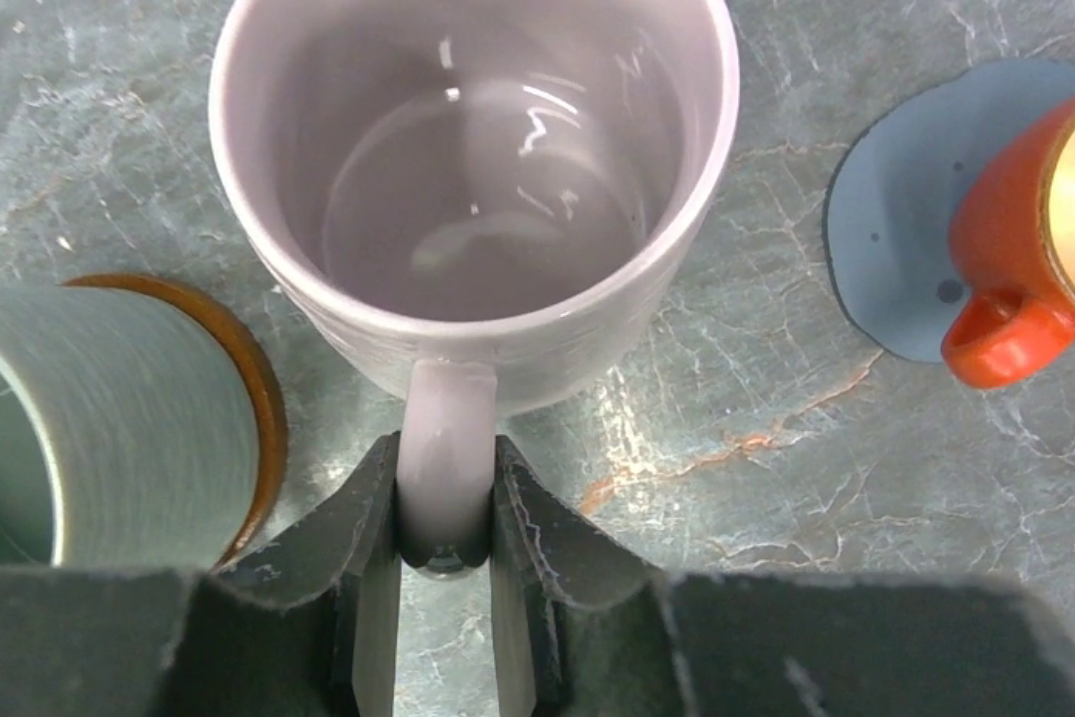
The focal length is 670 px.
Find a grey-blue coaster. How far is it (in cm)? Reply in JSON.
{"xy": [912, 166], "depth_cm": 19.3}
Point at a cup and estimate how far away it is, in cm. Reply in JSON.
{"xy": [471, 147], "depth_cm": 16.7}
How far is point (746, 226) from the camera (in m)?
0.202
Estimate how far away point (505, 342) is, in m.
0.115
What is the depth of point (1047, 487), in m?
0.196
